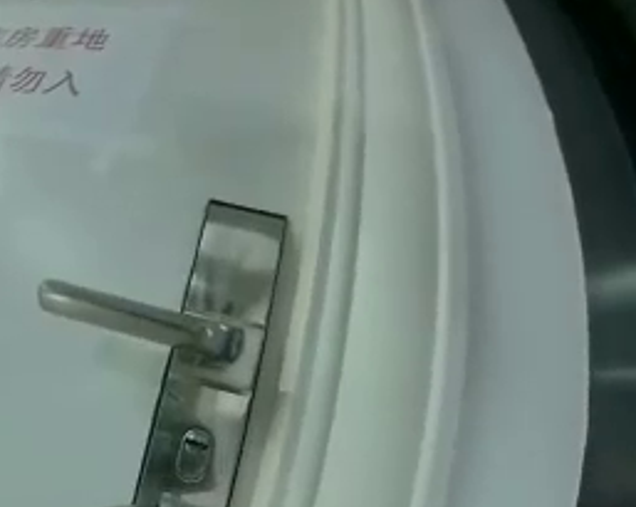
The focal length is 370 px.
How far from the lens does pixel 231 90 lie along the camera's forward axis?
1.267ft

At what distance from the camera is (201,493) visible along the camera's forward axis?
0.715ft

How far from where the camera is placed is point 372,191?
32.7 centimetres

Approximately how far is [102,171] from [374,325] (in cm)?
26.7

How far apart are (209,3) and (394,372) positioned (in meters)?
0.485

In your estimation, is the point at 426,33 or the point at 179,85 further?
the point at 426,33

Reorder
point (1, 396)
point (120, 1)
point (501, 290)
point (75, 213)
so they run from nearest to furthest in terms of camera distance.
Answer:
point (1, 396), point (75, 213), point (501, 290), point (120, 1)

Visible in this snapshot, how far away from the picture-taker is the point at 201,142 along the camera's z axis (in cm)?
34.7

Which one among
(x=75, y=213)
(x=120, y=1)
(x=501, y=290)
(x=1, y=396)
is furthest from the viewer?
(x=120, y=1)

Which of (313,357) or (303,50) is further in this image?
(303,50)

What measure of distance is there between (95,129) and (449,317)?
0.351 meters

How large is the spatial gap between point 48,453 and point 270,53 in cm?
47.0

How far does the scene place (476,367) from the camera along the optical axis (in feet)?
0.982

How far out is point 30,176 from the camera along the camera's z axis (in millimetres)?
278

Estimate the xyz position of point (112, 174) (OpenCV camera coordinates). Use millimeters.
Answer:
(-179, -79, 304)

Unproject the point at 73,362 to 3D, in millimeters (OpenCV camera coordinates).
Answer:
(-180, 79, 229)

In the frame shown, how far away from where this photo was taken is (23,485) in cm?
17.7

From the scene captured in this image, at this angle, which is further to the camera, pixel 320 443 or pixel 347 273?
pixel 347 273

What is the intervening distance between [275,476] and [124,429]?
0.379ft

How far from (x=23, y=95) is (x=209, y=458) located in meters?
0.411

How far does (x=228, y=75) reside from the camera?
39.5cm

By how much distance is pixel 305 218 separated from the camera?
342mm

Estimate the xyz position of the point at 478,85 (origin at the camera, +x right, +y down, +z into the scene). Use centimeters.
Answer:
(20.4, -20.5, 47.1)
